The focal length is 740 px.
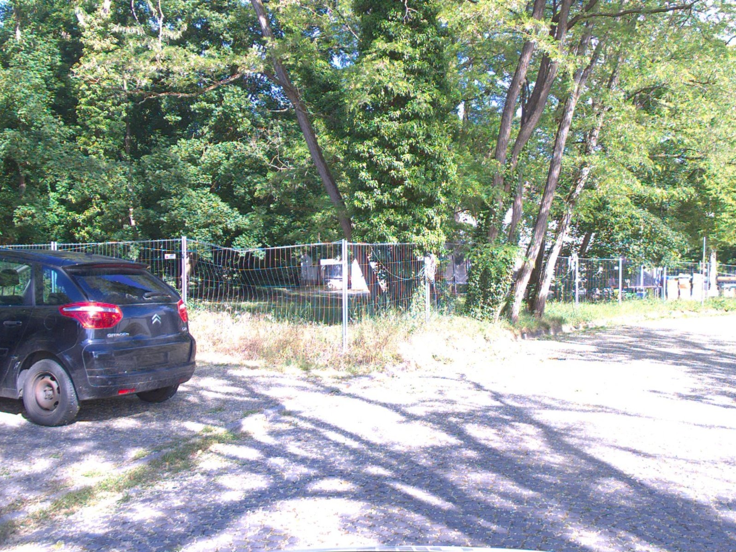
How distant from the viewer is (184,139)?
3391 cm

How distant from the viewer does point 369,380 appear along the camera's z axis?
11104 mm

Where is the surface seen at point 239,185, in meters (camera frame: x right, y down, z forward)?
(-5.43, -3.67, 31.56)

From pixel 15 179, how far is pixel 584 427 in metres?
26.7

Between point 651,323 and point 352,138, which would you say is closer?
point 352,138

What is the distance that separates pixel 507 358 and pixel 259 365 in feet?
15.4

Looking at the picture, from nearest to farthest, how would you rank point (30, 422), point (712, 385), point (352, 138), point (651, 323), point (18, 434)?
1. point (18, 434)
2. point (30, 422)
3. point (712, 385)
4. point (352, 138)
5. point (651, 323)

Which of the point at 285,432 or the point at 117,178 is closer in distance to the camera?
the point at 285,432

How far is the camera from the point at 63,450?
651 cm

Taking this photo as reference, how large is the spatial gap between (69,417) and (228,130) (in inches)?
1196

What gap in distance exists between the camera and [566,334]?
65.3 ft

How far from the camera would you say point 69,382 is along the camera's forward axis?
23.4 feet

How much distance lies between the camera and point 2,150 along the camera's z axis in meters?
26.4

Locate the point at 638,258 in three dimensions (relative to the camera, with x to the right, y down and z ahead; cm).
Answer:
(1004, -61, 2744)

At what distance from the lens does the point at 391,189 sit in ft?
49.2

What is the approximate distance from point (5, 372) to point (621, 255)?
24.5 m

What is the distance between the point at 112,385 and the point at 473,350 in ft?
30.7

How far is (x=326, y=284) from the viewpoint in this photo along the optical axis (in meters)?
65.9

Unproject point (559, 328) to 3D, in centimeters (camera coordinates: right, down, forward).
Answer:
(528, 137, 2047)

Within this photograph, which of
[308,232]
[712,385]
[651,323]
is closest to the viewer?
[712,385]

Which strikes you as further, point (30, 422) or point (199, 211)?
point (199, 211)

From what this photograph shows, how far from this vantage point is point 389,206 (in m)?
15.2

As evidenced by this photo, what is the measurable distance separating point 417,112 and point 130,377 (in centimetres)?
856
